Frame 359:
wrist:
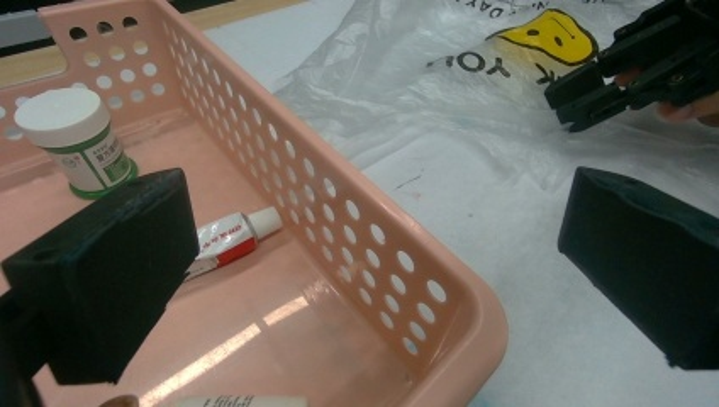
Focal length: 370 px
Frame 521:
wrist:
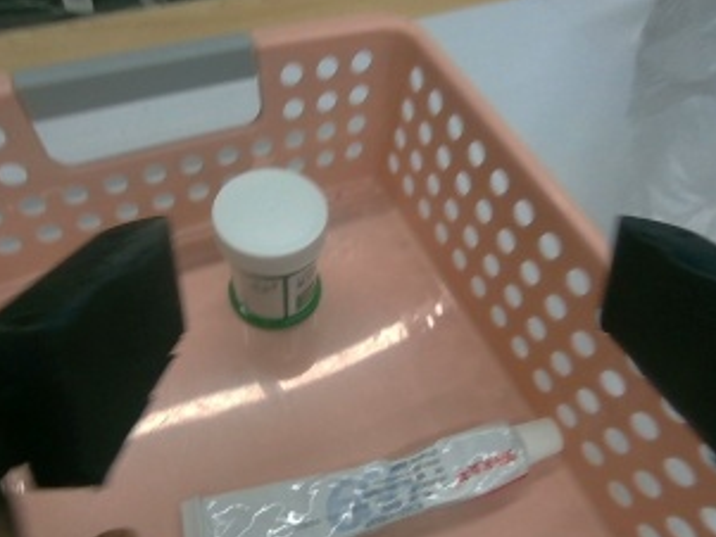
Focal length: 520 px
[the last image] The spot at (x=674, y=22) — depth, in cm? 34.2 centimeters.
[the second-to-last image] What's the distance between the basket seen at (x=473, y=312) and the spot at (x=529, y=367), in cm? 9.7 centimeters.
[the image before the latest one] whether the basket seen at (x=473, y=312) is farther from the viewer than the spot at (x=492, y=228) No.
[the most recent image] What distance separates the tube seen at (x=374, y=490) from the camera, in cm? 17.1 centimeters.
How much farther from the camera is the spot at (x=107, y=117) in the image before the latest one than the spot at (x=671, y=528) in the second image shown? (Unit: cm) 5.4 centimeters.
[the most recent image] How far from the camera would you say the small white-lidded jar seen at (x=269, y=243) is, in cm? 17.5 centimeters.
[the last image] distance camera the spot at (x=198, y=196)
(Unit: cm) 22.7 centimeters.
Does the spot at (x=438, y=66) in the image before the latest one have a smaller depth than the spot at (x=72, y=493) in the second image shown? No.
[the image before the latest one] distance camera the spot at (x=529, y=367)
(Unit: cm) 17.8 centimeters.
